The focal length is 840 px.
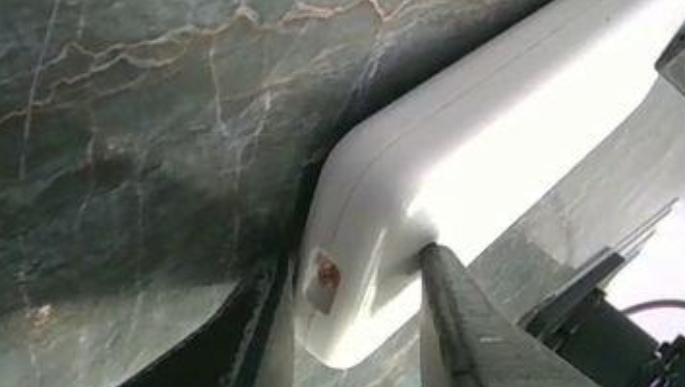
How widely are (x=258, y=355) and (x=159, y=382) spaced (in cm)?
1.2

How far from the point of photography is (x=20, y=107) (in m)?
0.081

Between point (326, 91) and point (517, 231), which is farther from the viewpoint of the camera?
point (517, 231)

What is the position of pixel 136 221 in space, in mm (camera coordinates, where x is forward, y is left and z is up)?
(109, 27, -4)

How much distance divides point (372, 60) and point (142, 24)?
1.99 inches

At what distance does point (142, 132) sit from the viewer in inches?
3.83

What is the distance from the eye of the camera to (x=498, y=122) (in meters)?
0.141

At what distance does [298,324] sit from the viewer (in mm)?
148

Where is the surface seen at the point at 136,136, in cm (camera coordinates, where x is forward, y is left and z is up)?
(9.7, 2.4, 0.7)

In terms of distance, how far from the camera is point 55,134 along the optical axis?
3.42 inches

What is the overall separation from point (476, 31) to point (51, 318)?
0.294 ft

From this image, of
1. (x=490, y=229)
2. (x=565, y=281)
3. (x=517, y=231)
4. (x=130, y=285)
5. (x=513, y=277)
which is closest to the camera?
(x=130, y=285)

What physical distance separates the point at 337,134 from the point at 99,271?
4.6cm

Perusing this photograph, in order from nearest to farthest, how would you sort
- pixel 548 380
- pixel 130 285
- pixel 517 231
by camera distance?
pixel 548 380 → pixel 130 285 → pixel 517 231

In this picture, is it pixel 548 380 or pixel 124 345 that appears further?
pixel 124 345

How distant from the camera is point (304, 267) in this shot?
0.142m

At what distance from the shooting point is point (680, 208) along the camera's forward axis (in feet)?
2.767

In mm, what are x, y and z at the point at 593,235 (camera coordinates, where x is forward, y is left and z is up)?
(489, -147, -24)

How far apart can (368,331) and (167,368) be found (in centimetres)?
6.5

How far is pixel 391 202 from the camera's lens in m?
0.128

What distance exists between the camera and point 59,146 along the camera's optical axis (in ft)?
0.290

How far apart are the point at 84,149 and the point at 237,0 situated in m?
0.024

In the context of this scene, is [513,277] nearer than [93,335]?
No
